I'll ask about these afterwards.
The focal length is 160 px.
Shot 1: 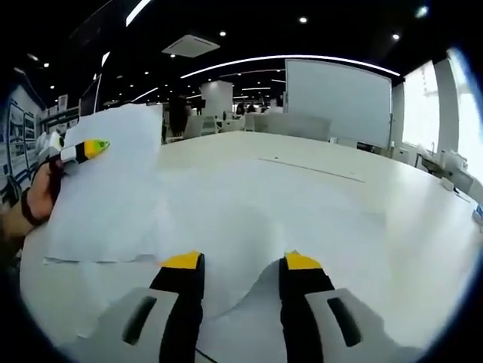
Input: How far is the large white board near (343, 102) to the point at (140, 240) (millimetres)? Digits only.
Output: 1339
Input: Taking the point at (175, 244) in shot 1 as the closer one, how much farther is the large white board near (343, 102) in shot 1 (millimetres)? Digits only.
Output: 765
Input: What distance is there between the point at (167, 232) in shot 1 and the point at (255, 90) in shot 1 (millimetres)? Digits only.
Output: 5271
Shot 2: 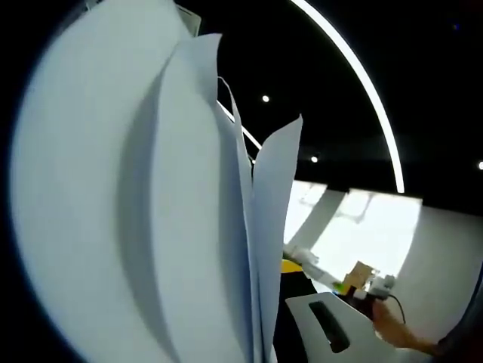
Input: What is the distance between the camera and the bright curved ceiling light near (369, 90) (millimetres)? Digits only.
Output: 1170
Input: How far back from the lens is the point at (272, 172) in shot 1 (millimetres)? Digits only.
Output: 323
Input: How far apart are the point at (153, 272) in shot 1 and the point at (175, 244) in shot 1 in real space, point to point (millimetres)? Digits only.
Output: 38
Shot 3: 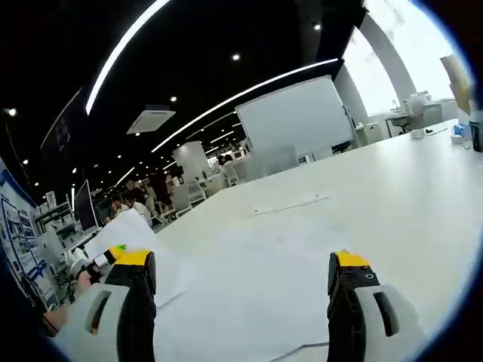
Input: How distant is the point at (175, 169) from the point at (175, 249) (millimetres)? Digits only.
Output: 4987
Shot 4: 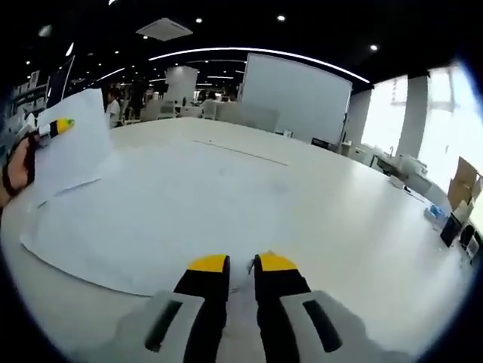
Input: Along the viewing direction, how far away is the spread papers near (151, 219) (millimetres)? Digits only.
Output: 146
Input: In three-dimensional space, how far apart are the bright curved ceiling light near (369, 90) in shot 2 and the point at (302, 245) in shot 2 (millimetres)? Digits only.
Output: 2970
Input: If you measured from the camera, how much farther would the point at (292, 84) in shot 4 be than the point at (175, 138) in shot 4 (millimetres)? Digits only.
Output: 596
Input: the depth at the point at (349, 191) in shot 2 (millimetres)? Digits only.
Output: 3113
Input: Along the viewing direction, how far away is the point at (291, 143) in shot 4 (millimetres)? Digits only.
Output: 743
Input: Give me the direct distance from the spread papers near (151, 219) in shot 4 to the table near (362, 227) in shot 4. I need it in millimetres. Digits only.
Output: 303
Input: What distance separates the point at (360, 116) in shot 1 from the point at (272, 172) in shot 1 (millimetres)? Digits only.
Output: 1121
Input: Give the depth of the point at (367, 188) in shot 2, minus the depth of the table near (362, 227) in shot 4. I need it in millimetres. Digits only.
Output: 2534
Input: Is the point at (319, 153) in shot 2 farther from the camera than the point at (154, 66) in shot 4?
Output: no
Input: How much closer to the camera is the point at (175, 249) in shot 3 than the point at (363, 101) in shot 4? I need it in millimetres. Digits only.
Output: 2833
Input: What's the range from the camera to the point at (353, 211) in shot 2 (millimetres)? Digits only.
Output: 2698
